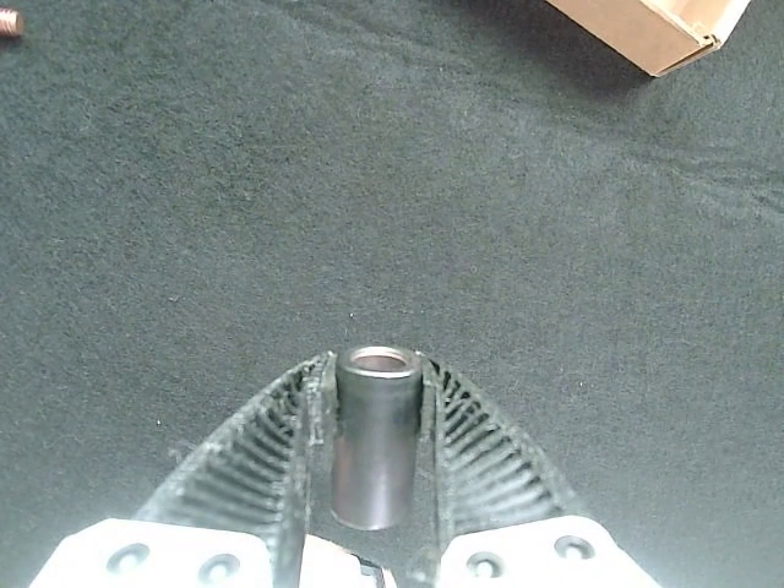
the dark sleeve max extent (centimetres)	4.1
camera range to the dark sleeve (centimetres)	12.2
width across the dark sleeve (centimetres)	1.8
